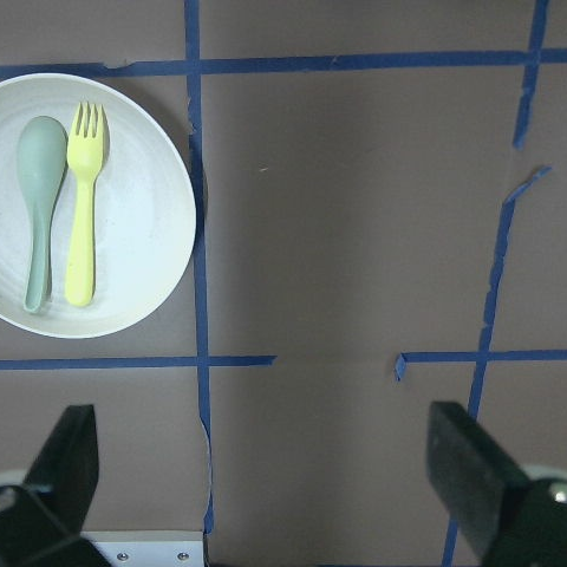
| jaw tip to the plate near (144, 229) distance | 295mm |
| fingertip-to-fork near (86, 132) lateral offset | left by 115mm |
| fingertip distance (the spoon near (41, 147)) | 313mm |
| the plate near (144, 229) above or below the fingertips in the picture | above |
